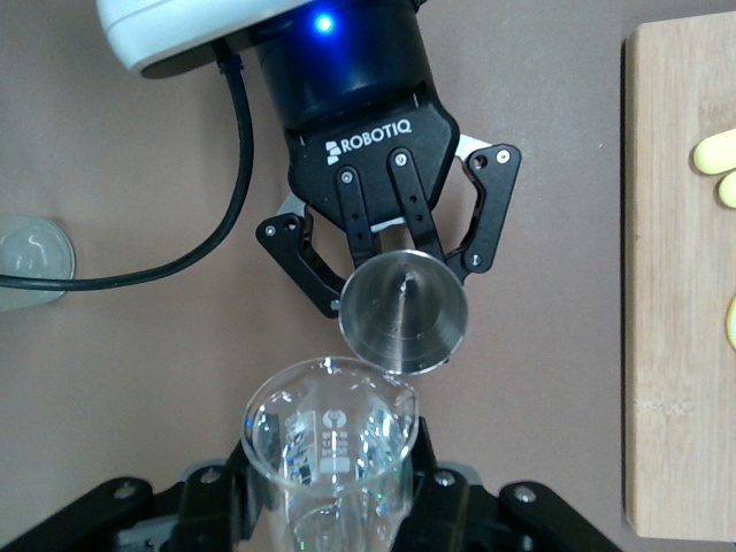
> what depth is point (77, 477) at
37.5 cm.
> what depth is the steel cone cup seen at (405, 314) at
15.9 cm.
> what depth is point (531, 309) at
30.7 cm.
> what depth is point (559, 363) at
30.8 cm.
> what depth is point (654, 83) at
26.5 cm.
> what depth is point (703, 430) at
28.4 cm.
